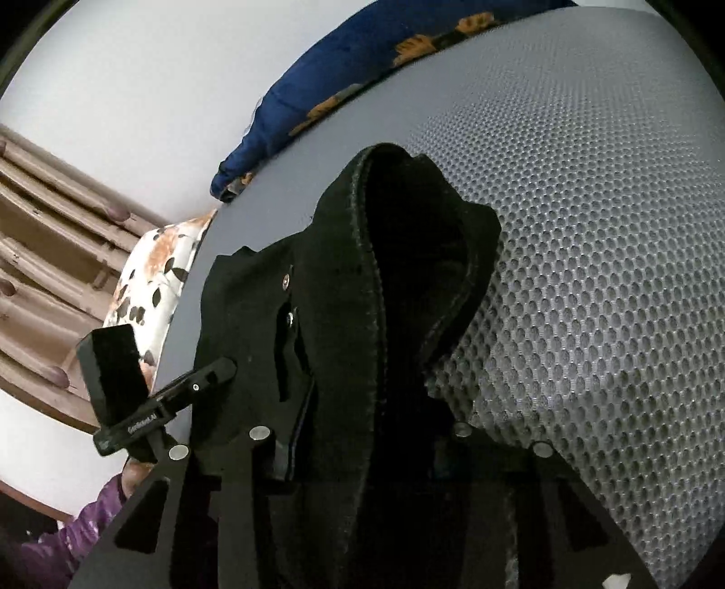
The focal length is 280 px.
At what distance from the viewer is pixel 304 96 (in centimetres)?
36.5

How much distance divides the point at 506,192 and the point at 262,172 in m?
0.537

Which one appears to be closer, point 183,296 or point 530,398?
point 530,398

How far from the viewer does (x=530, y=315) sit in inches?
4.38

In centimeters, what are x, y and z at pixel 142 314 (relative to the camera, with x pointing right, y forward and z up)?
(-62.9, 60.9, -2.2)

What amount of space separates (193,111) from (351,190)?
2.419 feet

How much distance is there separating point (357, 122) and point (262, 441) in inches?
14.12

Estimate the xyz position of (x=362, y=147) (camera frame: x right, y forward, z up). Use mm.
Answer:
(-3, 258, 165)

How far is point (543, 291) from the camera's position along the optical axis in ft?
0.361

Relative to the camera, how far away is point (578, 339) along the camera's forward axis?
9.3 centimetres

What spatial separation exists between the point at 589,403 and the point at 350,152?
29.9 centimetres

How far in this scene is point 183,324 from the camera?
0.492 m

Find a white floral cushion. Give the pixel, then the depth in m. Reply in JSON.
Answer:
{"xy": [153, 271], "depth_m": 0.655}

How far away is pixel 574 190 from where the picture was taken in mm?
107

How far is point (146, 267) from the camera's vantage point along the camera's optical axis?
67.5 centimetres

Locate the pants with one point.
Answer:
(408, 271)

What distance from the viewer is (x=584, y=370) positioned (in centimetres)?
8.7

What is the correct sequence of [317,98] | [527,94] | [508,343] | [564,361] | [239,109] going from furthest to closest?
[239,109] > [317,98] > [527,94] > [508,343] > [564,361]

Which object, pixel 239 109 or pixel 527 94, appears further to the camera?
pixel 239 109
